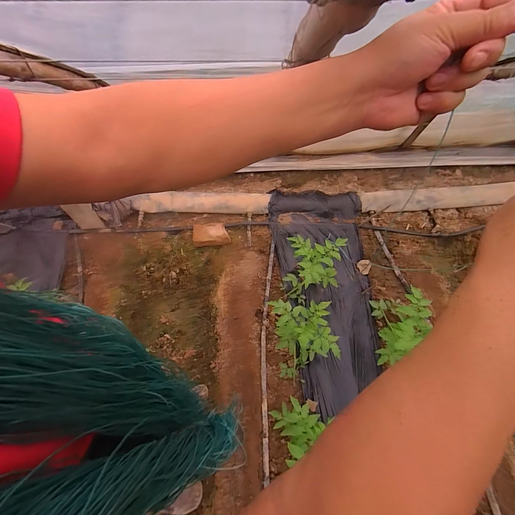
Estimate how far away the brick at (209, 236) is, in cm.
138.8
